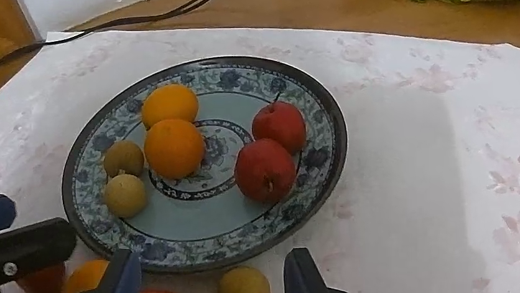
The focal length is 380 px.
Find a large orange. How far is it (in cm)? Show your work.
Pixel: (170, 102)
Opposite edges: (142, 108), (198, 100)
Size in the image = √((198 - 142)² + (108 - 100)²) = 57 px
True size ≈ 3.7 cm
Distance from the camera = focal length · true size / size in the image = 380 · 3.7 / 57 = 24.7 cm
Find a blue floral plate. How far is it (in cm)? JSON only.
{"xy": [198, 223], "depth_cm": 20.5}
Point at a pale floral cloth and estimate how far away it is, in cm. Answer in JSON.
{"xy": [484, 209], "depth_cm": 16.7}
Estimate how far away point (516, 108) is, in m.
0.204
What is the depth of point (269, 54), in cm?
31.7
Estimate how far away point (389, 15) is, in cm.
32.9
